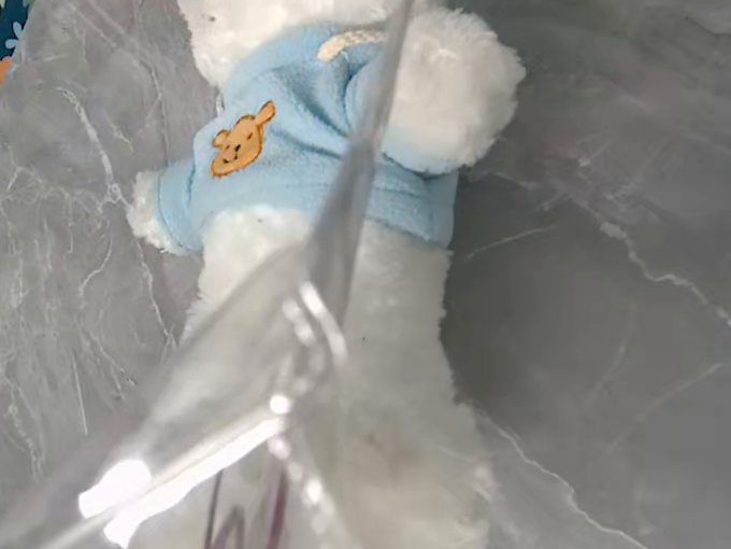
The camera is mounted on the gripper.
Comparing point (122,359) with point (253,19), the object at greater depth is point (122,359).
Comparing point (286,196) with point (664,132), the object at greater depth is point (664,132).
The z-distance from the camera to point (429,321) is 27.8 centimetres.
Point (507,82) is at a depth of 25.6 centimetres.
The Euclidean distance from point (286,196) to point (122,359) measures 19.2 centimetres.
From point (648,536) to point (253,19) it is 24.2 centimetres.
Point (648,536) sits 28.5 centimetres from the camera.
From point (664,132) to point (507,82) it is 11.2 centimetres.
